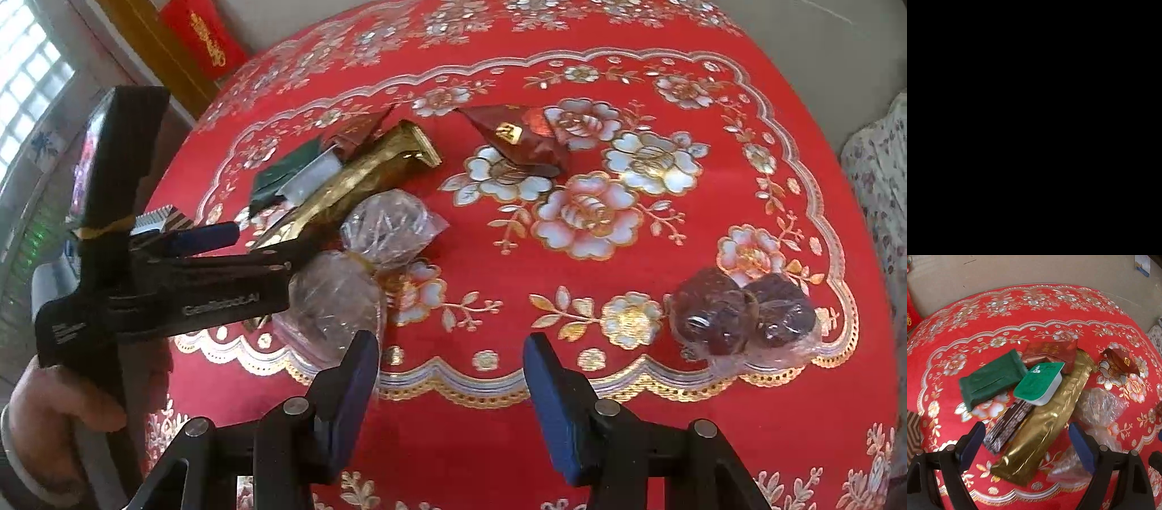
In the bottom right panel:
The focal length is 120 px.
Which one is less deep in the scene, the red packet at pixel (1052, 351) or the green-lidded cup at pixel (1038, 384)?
green-lidded cup
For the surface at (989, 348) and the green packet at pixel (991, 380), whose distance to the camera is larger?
surface at (989, 348)
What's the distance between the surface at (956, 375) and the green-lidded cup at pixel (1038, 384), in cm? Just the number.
13.3
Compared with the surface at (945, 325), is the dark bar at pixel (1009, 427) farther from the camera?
No.
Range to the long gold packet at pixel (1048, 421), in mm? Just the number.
105
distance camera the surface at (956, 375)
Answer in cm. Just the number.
16.1
